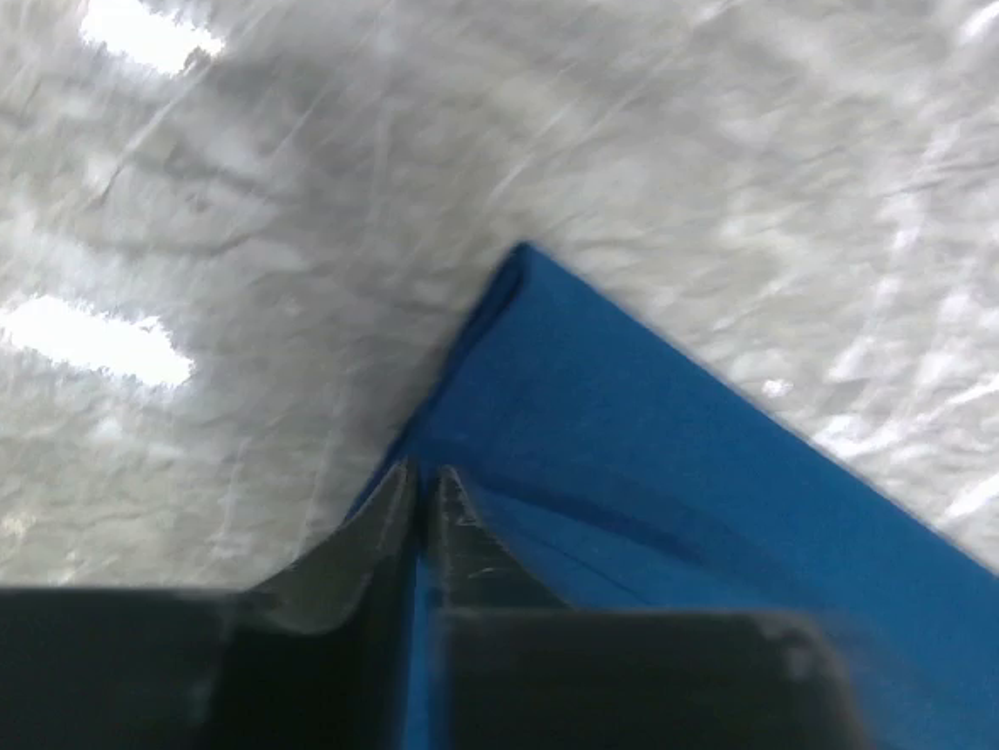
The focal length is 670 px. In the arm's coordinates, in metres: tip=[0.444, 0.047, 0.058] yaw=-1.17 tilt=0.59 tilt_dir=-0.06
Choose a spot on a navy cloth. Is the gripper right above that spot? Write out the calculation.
Navy cloth: pixel (637, 485)
Going straight down, the gripper lands at: (389, 408)
Error right in the image ≈ 0.082 m
Error up in the image ≈ -0.034 m
Image right, in the arm's axes = (cos(yaw), sin(yaw)) = (cos(-1.17), sin(-1.17)) = (0.390, -0.921)
Image up, in the arm's axes = (-sin(yaw), cos(yaw)) = (0.921, 0.390)
Move = error right × image right + error up × image up = 0.082 × (0.390, -0.921) + (-0.034) × (0.921, 0.390) = (0.001, -0.089) m
Target = tip + move = (0.444, 0.047) + (0.001, -0.089) = (0.445, -0.042) m
Distance to move = √(0.001² + (-0.089)²) = 0.089 m
Lined up (within 0.02 m)? 0.089 ≥ 0.02, so no
